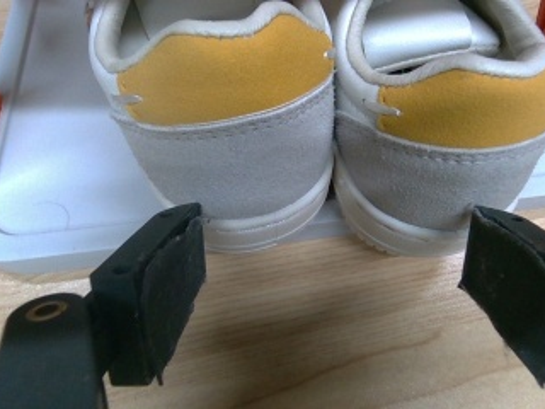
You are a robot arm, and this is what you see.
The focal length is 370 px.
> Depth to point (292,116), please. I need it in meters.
0.077 meters
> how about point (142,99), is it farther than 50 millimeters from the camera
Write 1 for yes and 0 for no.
1
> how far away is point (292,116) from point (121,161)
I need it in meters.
0.092 meters
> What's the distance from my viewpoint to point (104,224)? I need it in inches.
5.2 inches
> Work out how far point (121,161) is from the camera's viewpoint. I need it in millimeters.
146 millimeters
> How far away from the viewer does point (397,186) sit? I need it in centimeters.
8.9 centimeters
